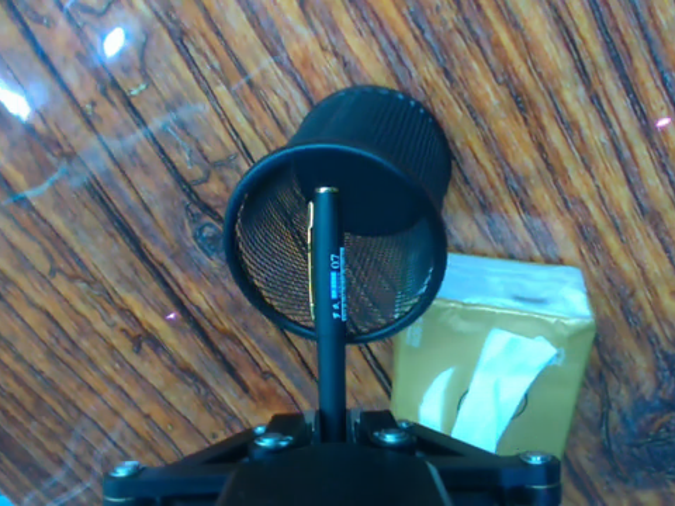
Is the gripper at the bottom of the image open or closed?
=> Closed around a pen
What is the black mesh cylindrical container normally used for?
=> It is normally used for holding pens and other stationery.
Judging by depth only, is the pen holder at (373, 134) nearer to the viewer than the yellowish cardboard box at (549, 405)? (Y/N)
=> Y
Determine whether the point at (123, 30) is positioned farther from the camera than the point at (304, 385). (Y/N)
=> N
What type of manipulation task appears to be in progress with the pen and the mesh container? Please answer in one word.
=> Placing
